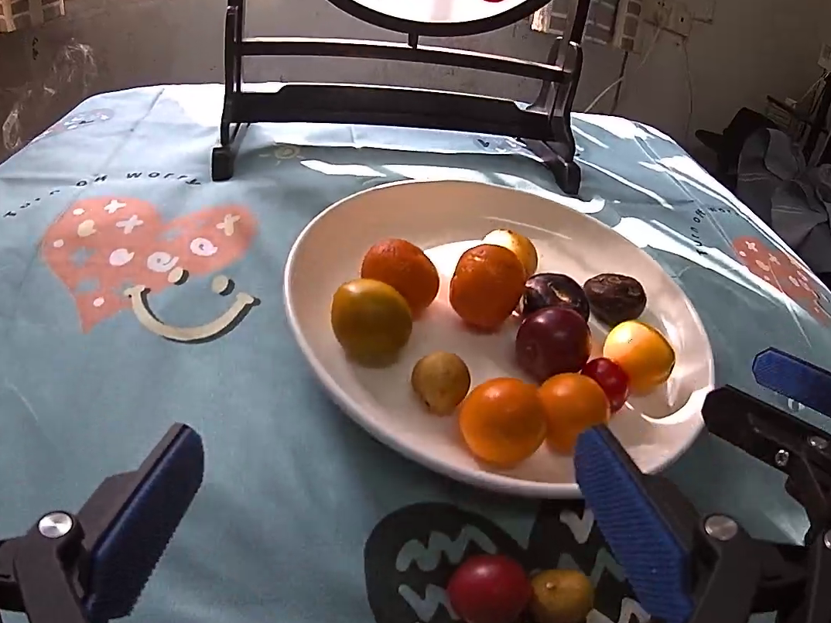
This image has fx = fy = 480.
**Question:** When the plate at <449, 215> is the comparison point, does the big orange tangerine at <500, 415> sit farther from the camera or closer to it?
**Answer:** Closer.

**Question:** Is the big orange tangerine too wide for a 2 centimeters grip?
**Answer:** Yes.

**Question:** Starting at the plate at <449, 215> in the picture, would you move down or up to reach the big orange tangerine?
**Answer:** Down.

